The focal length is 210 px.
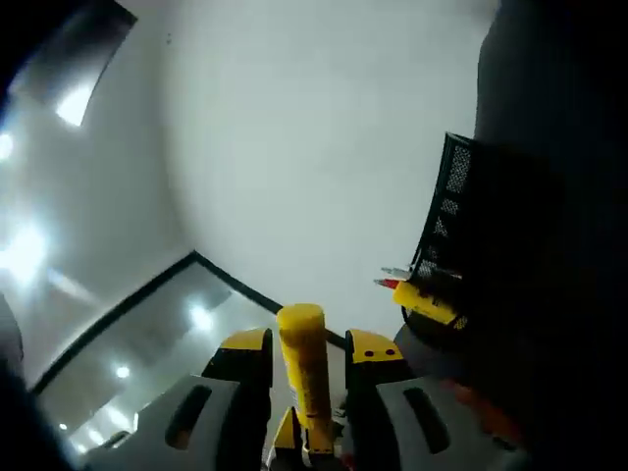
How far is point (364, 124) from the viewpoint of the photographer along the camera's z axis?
49.6 centimetres

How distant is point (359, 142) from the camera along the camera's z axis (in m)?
0.532

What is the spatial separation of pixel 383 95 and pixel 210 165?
33.72 inches

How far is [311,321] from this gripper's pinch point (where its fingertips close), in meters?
0.017

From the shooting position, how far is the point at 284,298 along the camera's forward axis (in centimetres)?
112.5

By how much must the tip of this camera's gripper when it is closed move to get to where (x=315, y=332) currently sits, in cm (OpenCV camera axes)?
(-0.9, 0.3, -1.3)

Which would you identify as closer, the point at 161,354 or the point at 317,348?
the point at 317,348

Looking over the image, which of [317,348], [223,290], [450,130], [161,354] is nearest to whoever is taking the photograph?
[317,348]

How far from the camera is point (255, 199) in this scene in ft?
2.832

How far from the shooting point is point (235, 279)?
1.349 meters

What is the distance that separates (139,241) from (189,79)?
115.0cm

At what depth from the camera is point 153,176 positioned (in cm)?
114.2

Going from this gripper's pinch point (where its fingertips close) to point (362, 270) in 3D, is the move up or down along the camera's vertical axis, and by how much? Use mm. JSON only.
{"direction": "down", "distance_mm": 75}

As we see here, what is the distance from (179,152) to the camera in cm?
104.6

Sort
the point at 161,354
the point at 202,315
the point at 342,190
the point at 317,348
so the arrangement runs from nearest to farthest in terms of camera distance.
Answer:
the point at 317,348 → the point at 342,190 → the point at 161,354 → the point at 202,315

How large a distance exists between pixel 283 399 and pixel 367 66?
4.232ft

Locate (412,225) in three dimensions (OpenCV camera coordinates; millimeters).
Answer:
(299, -29, 565)

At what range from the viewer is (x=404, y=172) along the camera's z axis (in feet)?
1.664

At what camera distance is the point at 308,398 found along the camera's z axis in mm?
122

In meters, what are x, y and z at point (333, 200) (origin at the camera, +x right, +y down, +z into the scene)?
(0.070, -0.111, 0.670)

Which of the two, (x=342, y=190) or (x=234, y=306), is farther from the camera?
(x=234, y=306)

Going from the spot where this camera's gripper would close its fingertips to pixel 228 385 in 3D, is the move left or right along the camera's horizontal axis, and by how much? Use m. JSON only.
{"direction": "left", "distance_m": 0.039}

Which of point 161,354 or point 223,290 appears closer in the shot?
point 161,354

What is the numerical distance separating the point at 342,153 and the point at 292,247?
1.493 feet

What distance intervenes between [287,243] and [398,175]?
1.765ft

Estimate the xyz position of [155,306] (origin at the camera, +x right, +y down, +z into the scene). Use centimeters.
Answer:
(-108.4, 49.9, 108.8)

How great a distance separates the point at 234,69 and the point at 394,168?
2.336ft
